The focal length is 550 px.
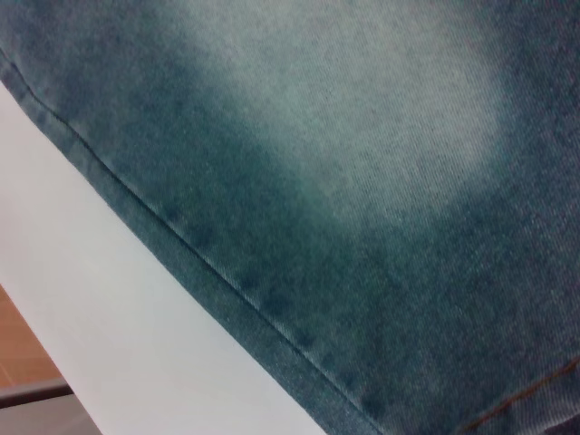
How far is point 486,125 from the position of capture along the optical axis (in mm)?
186

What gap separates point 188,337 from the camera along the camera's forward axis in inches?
9.24

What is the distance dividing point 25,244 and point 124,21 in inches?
4.86

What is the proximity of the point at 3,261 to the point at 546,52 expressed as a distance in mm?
271

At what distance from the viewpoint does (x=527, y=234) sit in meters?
0.177

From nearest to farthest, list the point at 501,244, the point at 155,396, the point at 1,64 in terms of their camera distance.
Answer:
the point at 501,244
the point at 155,396
the point at 1,64

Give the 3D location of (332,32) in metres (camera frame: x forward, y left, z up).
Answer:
(0.213, -0.014, 0.072)

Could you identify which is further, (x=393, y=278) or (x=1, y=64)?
(x=1, y=64)

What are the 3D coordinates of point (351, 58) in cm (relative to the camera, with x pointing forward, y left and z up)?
(20.9, -2.1, 6.1)

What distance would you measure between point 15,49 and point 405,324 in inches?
9.31

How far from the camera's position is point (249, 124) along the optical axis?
22.5cm

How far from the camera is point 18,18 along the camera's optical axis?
28.1 cm

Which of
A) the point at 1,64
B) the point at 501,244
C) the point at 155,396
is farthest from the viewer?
the point at 1,64

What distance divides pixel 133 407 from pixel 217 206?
9.8cm

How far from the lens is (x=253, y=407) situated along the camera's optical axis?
0.218m

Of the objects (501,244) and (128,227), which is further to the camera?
(128,227)

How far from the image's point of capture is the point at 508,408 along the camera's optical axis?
175mm

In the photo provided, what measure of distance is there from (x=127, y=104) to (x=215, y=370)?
0.410ft

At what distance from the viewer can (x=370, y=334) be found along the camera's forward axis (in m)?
0.196

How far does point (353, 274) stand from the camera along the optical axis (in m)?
0.200

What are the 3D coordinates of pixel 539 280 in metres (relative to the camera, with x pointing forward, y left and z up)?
(0.175, -0.077, -0.019)

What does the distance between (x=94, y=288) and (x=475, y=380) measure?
0.572 ft

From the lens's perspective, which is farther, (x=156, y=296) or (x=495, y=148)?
(x=156, y=296)
